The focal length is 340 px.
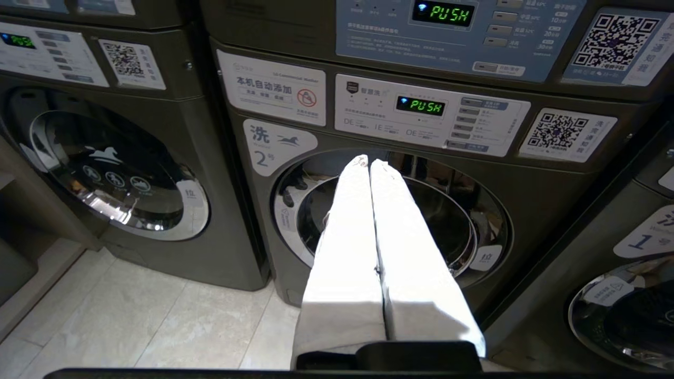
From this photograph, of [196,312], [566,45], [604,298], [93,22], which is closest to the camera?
[566,45]

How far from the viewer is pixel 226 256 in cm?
112.1

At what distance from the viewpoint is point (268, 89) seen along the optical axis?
0.572 metres

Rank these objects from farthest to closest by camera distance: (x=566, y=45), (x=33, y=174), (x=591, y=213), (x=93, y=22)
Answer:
1. (x=33, y=174)
2. (x=591, y=213)
3. (x=93, y=22)
4. (x=566, y=45)

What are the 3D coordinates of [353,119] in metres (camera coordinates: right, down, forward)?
(0.024, -0.119, 0.567)

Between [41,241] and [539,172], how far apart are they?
1.748 metres

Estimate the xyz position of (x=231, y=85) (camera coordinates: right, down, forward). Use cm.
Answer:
(-18.1, -18.2, 59.2)

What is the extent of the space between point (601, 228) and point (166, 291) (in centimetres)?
136.6

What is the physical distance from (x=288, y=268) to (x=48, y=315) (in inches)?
37.64

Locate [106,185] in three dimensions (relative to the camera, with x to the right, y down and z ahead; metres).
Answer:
(-0.647, -0.018, 0.959)

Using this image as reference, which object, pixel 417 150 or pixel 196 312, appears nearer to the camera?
pixel 417 150

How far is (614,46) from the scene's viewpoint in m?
0.408

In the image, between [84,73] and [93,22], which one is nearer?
[93,22]

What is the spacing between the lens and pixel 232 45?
0.534 meters

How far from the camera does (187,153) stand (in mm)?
777

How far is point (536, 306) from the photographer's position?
0.863 meters

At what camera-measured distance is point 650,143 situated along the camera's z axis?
0.517 m

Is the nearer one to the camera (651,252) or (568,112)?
(568,112)

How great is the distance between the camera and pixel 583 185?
1.922 feet

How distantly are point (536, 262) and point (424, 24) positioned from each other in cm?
63.6

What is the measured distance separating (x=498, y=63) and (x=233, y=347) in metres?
1.175

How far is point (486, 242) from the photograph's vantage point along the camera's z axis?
29.19 inches

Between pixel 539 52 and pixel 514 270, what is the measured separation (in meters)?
0.572
